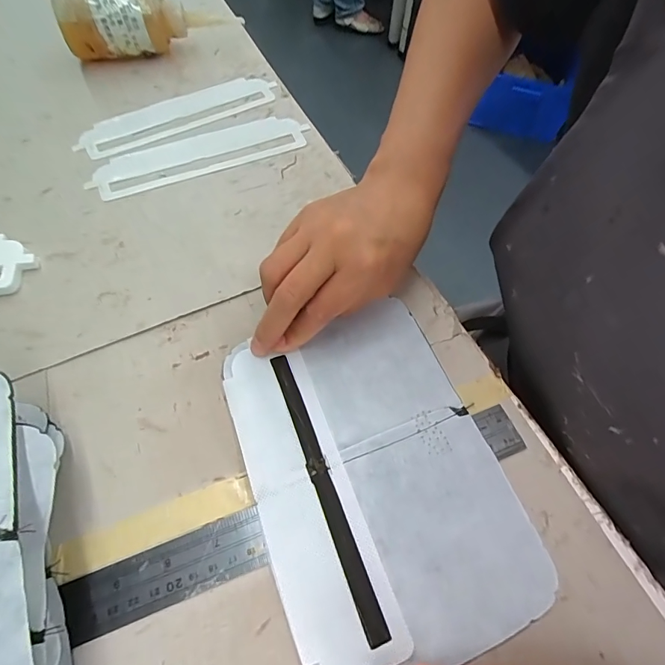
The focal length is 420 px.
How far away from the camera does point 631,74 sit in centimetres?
19.4

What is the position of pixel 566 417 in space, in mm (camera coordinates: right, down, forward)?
(131, 47, 234)

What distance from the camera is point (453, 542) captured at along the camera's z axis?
0.218 metres

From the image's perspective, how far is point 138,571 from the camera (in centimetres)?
21.4

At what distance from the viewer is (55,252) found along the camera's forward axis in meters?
0.311

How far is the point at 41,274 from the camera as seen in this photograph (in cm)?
30.2

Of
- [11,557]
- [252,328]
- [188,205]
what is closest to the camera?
[11,557]

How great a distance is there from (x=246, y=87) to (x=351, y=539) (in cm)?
40.7

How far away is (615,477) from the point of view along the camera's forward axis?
21.5 centimetres

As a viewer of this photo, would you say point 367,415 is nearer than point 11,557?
No

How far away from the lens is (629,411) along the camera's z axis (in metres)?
0.195

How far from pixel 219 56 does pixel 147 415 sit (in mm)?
387

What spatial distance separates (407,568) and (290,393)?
0.115 m

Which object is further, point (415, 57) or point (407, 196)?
point (415, 57)

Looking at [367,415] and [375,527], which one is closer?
[375,527]

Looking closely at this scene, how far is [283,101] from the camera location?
1.312ft

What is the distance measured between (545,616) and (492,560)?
0.032 metres

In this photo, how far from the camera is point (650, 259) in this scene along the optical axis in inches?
7.36

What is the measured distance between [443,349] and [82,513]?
23.0 centimetres

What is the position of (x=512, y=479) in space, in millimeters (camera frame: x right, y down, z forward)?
(101, 82, 234)

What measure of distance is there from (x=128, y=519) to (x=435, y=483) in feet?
0.552

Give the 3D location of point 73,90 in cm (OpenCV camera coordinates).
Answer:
(-25.1, -23.5, 40.7)

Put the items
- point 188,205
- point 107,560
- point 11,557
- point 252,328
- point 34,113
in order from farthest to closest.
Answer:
point 34,113
point 188,205
point 252,328
point 107,560
point 11,557
